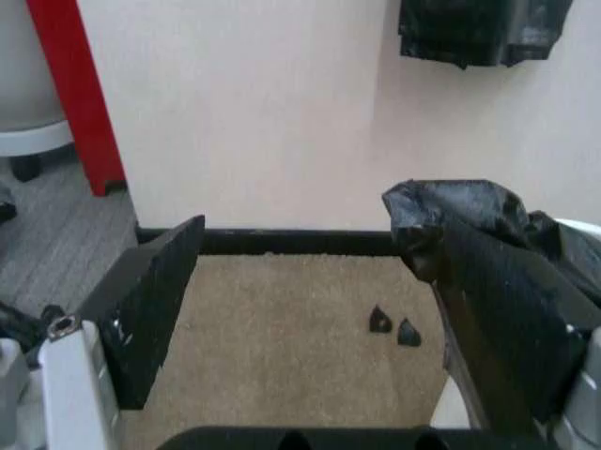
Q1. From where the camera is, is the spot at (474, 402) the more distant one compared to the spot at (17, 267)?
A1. Nope.

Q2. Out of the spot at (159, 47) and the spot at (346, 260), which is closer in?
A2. The spot at (159, 47).

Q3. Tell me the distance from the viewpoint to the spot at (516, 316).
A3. 8.3 centimeters.

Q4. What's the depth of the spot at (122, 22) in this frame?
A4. 44.8 centimeters.

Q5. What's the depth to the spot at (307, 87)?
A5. 50.8 centimeters.

